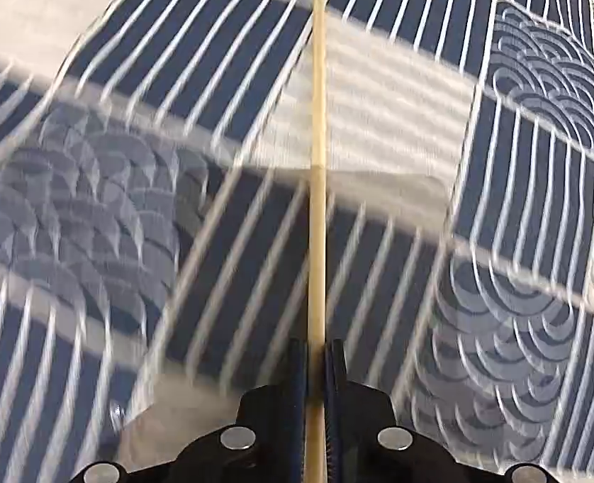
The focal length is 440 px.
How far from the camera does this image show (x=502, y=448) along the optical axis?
0.14 meters

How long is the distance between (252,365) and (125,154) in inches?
3.15

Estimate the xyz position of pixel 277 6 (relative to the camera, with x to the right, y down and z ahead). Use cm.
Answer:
(-0.9, -9.5, 16.1)

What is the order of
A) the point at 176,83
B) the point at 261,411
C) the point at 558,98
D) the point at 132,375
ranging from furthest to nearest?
the point at 558,98 > the point at 176,83 > the point at 132,375 > the point at 261,411

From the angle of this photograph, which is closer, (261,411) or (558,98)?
(261,411)

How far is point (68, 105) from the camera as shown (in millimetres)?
135

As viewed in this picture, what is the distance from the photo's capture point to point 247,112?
0.15 m

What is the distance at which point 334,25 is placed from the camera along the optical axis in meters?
0.16

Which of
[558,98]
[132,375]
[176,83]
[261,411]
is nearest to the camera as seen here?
[261,411]

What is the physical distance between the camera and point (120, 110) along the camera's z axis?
139mm

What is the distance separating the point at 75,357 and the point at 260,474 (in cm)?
8.2

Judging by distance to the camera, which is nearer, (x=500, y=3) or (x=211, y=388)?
(x=211, y=388)

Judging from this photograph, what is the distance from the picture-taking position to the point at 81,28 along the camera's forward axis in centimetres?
14.2

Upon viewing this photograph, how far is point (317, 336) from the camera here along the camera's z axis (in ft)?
0.43

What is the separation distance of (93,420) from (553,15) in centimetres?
29.6

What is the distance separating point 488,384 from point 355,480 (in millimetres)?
103

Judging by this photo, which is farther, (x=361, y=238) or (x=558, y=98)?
(x=558, y=98)

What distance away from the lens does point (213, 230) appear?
138 millimetres

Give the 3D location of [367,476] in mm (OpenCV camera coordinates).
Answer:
(11, 39, 65)

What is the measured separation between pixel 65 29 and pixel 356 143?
0.405 ft

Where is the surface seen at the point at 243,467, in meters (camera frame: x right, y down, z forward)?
(-0.009, 0.038, 0.068)

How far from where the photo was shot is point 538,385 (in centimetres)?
15.0

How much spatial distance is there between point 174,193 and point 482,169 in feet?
0.39
